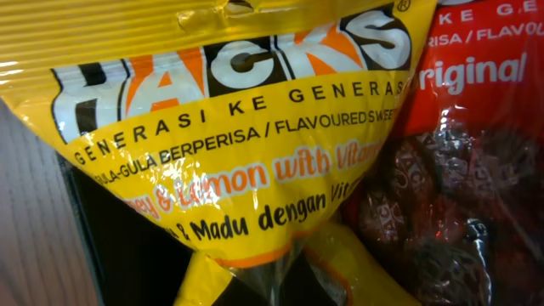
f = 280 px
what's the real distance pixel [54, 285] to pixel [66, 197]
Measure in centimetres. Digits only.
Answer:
5.9
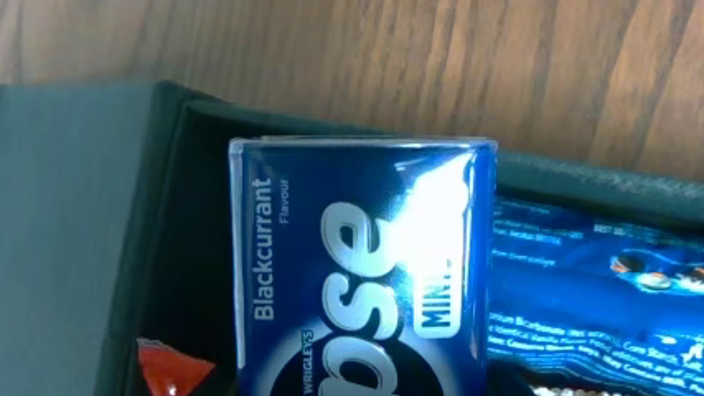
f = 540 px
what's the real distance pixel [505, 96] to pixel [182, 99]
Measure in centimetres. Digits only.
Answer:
10.2
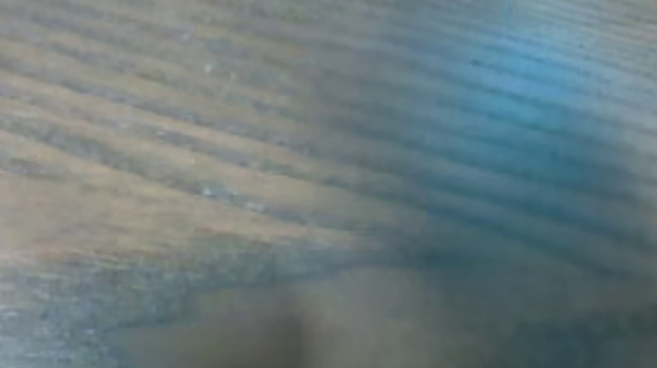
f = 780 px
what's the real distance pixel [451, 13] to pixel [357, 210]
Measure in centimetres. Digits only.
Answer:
6.3
